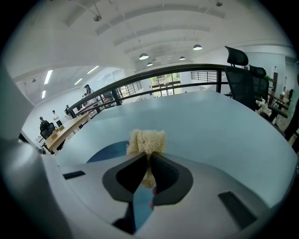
Of the spot at column 174, row 153 and the sponge near column 147, row 140, the one with the larger depth is the spot at column 174, row 153.
Along the optical axis, the spot at column 168, row 70 is offset behind the spot at column 203, row 159 by 565 mm.
The distance from the camera to the spot at column 167, row 143 is 186 mm.
